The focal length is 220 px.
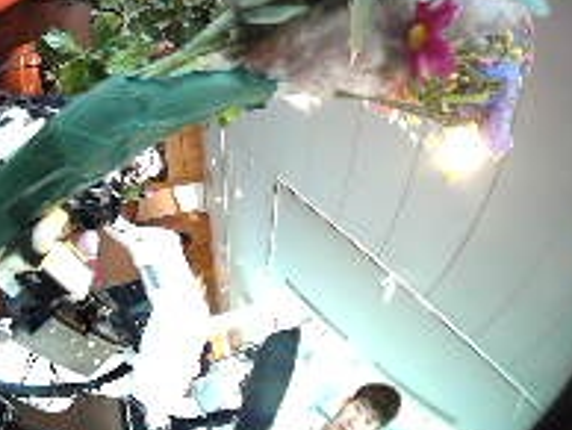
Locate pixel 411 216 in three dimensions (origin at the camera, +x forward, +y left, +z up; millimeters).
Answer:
(1681, -967, -55)

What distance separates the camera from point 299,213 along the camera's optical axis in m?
2.938

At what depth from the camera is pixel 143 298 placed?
2.119 m

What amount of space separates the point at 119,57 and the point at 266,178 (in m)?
2.818

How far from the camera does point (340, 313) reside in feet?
8.862

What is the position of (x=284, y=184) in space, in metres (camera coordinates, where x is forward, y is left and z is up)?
(3.013, 0.012, 0.407)

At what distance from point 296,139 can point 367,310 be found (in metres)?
2.035

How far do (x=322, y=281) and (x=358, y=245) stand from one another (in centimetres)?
86.5

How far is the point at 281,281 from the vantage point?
3832mm

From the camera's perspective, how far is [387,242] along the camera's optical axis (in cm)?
193.7

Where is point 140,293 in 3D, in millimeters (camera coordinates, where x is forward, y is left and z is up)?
(2130, 1513, -956)

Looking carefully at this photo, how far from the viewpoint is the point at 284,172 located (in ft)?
9.666

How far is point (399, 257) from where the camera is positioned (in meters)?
1.866

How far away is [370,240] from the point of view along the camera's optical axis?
2095mm

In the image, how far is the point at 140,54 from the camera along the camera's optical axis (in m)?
0.619
